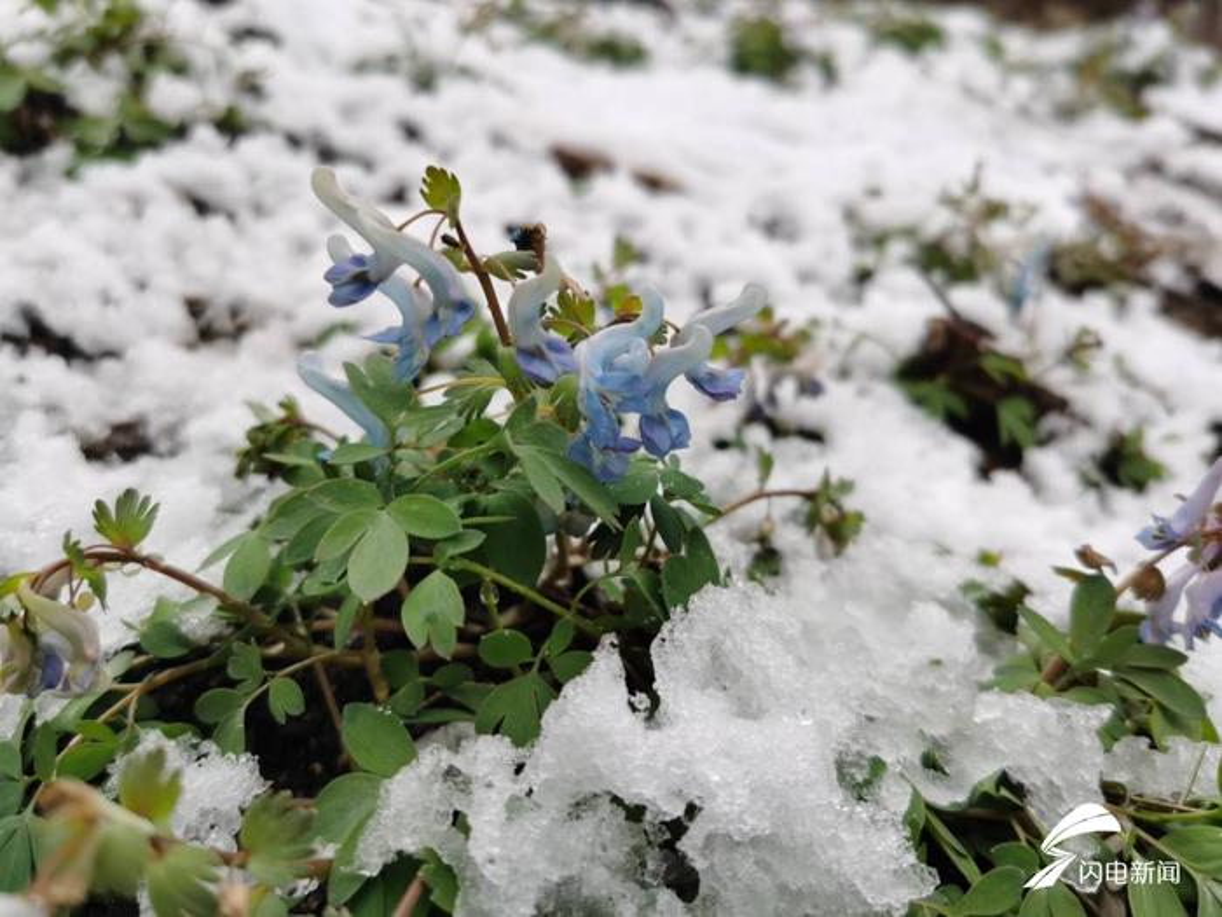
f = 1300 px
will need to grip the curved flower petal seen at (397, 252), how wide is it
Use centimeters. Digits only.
0.7
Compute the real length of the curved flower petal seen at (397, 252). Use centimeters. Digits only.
2.4
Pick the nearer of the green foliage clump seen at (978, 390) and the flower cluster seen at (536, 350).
flower cluster
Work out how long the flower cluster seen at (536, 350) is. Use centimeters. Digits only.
4.7
